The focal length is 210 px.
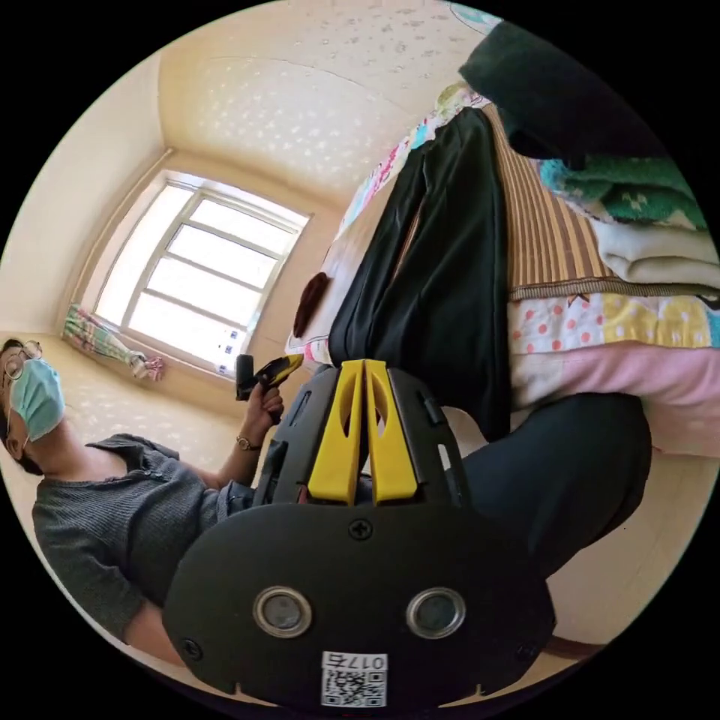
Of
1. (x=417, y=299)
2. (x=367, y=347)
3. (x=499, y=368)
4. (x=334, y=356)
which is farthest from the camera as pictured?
(x=334, y=356)

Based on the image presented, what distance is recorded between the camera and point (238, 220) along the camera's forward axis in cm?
167.1

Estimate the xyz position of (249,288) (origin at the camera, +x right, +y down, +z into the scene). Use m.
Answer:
(-1.097, -0.775, 1.792)

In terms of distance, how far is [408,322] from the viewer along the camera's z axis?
308 mm

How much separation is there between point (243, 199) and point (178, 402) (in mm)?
2135

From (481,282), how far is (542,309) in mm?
89

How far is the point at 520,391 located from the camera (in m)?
0.195

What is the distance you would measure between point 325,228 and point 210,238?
122.3 centimetres

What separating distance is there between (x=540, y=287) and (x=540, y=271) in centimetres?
2.2

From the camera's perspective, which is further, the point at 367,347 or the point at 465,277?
the point at 367,347

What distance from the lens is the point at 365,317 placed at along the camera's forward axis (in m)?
0.466

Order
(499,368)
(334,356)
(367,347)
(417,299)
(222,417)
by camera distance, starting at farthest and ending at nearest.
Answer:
(222,417)
(334,356)
(367,347)
(417,299)
(499,368)

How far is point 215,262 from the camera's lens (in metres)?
1.649

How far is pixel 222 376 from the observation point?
171.1 centimetres

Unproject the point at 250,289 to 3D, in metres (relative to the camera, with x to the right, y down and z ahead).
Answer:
(-1.091, -0.762, 1.801)

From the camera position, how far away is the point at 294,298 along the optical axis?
6.029ft

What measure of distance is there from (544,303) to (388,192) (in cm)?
87.3

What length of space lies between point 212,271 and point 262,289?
0.564 meters

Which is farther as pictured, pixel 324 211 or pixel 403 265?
pixel 324 211

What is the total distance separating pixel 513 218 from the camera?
0.202 m

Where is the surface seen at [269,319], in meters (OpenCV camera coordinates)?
(-0.849, -0.443, 1.794)

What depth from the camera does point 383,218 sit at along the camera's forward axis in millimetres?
623

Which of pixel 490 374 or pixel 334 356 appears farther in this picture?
pixel 334 356
